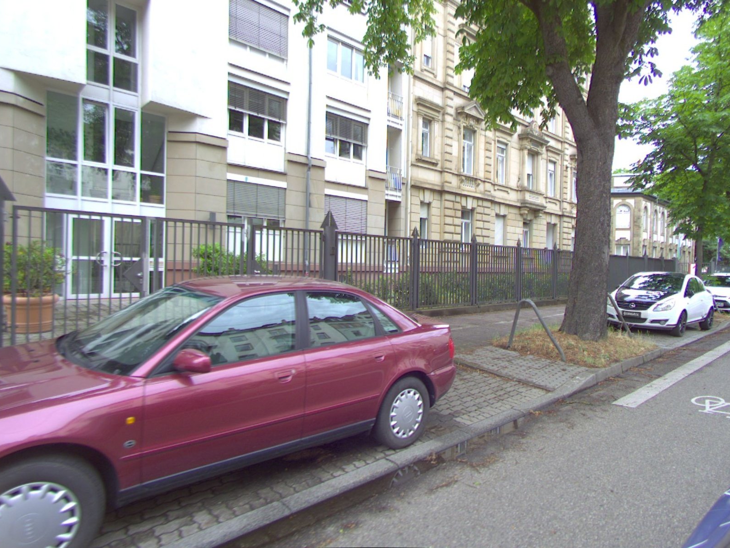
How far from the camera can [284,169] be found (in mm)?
15544

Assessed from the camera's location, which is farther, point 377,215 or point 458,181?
point 458,181

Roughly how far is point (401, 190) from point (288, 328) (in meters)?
15.1

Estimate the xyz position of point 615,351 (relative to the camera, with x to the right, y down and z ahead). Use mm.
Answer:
(4138, 1225, 7410)

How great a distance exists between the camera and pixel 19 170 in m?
10.8

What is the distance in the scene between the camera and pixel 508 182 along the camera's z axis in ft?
81.8

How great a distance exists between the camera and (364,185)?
17875 millimetres

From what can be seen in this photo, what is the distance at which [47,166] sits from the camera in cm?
1191

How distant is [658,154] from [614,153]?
9.34 m

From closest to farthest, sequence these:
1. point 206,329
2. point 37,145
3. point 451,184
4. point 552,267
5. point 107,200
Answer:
1. point 206,329
2. point 37,145
3. point 107,200
4. point 552,267
5. point 451,184

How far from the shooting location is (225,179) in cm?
1406

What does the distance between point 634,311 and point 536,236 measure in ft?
57.2

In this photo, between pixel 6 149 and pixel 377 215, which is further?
pixel 377 215

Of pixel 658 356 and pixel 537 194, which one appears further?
pixel 537 194

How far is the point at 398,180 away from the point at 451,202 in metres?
3.38

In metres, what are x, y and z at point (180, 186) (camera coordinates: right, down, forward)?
(-5.40, -2.49, 13.42)

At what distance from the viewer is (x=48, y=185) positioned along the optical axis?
41.6 feet

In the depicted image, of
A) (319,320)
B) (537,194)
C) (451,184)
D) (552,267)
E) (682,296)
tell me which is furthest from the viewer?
(537,194)

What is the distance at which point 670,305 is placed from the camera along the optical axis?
1030cm

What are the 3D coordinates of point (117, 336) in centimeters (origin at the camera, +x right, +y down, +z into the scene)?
(-193, 47, 358)

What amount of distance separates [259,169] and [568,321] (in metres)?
10.5

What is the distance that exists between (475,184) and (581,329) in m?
15.6

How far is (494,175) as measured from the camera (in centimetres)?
2397
